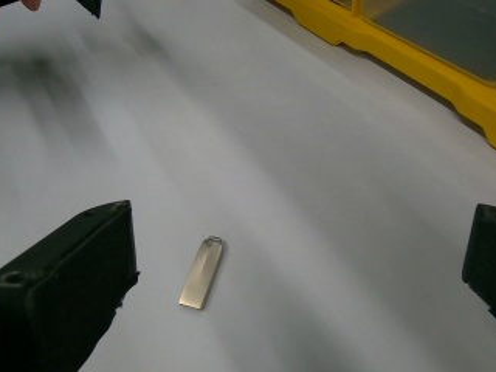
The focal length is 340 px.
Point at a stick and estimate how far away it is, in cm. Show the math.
Pixel: (200, 273)
Opposite edges: (189, 308), (217, 237)
Size in the image = sqrt((217 - 189)^2 + (308 - 237)^2) = 76 px
Actual size: about 3.9 cm
Distance = focal length * actual size / size in the image = 340 * 3.9 / 76 = 17.4 cm
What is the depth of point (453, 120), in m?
0.217
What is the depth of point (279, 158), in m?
0.216
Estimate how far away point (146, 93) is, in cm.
27.5
